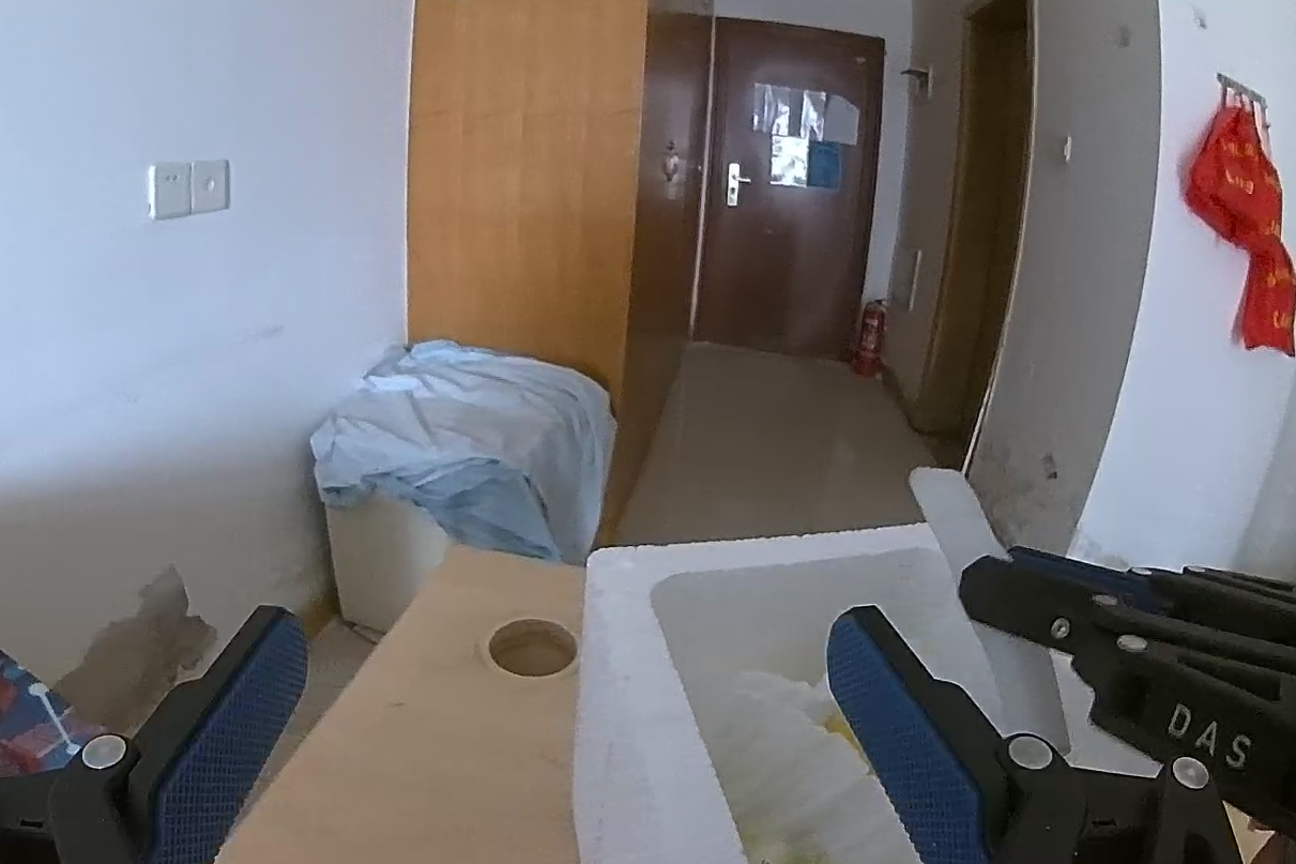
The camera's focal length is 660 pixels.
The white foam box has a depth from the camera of 15.8 centimetres.
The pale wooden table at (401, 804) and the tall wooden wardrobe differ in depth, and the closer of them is the pale wooden table.
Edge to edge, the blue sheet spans 66.0 centimetres.
